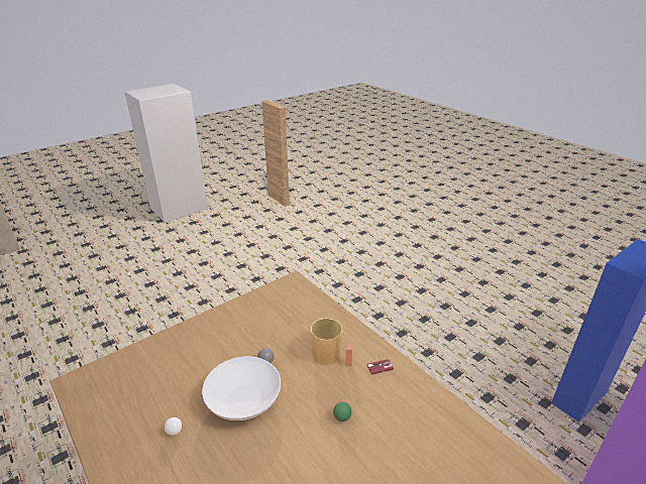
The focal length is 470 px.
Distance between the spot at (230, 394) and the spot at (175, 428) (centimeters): 14.0 cm
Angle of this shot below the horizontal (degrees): 32 degrees
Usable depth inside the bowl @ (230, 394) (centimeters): 4.5 cm
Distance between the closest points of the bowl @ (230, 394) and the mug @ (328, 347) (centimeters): 10.7 cm
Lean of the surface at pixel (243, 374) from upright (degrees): 54 degrees
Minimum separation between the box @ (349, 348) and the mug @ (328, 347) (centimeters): 1.4 cm
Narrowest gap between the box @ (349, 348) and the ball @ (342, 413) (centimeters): 12.6 cm
